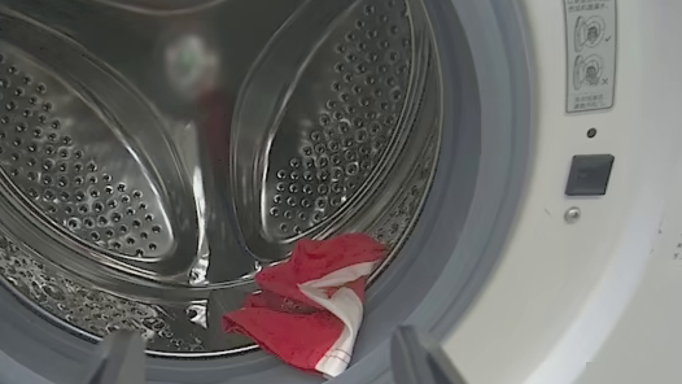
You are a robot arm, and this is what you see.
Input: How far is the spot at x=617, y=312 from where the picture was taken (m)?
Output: 0.342 m
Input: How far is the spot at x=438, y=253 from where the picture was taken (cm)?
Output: 32.4 cm
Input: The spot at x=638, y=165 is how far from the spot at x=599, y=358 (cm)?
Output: 10.8 cm
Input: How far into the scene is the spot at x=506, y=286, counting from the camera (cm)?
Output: 33.7 cm
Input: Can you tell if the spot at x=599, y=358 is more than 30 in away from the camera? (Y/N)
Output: N
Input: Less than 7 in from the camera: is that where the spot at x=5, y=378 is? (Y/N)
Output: N
